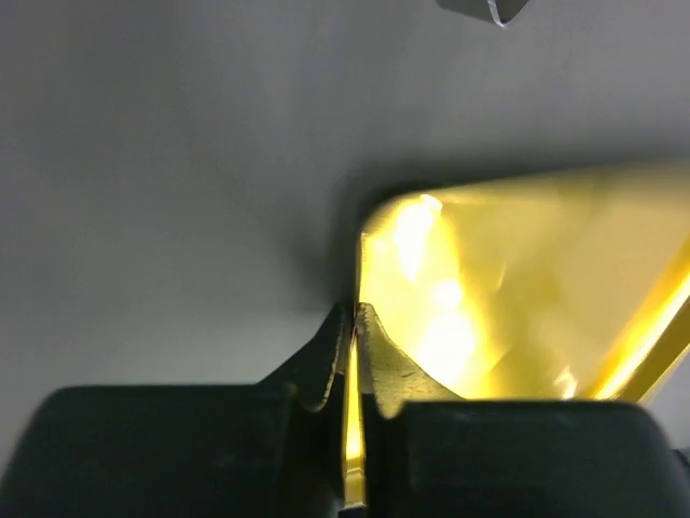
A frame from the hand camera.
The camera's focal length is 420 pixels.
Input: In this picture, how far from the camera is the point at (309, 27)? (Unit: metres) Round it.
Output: 0.10 metres.
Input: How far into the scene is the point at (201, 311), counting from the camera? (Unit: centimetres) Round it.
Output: 14 centimetres.
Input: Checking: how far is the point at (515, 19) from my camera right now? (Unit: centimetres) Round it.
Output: 11 centimetres.
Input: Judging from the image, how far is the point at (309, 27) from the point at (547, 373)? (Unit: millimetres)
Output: 193 millimetres.
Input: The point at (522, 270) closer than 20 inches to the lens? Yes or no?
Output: Yes.
